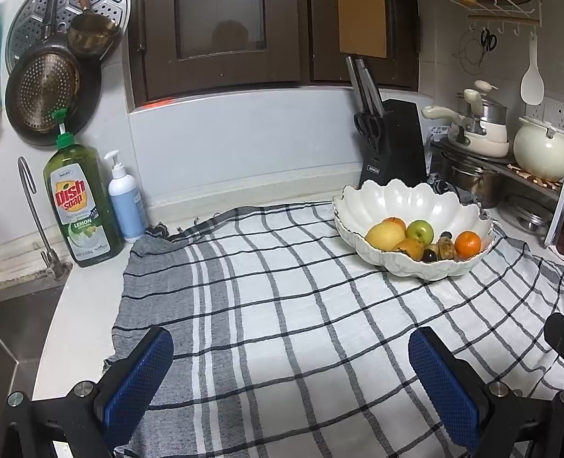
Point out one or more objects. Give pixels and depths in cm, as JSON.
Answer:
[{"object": "knife block", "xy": [392, 141], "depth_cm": 56.4}, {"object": "dish soap bottle", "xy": [81, 206], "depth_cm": 41.6}, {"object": "green apple", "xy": [419, 230], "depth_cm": 43.1}, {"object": "white scalloped bowl", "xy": [410, 199], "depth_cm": 54.7}, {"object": "checked cloth", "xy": [294, 327], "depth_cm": 33.4}, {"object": "yellow fruit", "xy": [385, 235], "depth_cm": 41.1}]

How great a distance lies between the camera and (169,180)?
1.885 ft

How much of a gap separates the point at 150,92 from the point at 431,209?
0.645 meters

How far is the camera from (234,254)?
48.1cm

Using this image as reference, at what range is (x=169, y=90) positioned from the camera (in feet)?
1.753

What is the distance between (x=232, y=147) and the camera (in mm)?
590

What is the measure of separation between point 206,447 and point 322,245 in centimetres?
36.6

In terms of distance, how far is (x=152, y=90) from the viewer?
0.526 meters

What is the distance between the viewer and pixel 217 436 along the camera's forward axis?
8.34 inches

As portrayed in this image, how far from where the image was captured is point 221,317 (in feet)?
1.162

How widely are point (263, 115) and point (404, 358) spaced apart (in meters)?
0.521

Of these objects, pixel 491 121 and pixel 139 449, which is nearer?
pixel 139 449

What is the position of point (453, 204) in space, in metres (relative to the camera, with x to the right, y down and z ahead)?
(0.342, -0.053, 0.499)

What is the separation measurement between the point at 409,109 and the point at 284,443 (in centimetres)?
63.7

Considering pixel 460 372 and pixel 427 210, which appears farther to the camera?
pixel 427 210

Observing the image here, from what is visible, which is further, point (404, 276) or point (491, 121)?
point (491, 121)

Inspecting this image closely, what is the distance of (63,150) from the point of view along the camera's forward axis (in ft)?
1.258

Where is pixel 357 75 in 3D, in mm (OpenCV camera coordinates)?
(155, -327, 529)
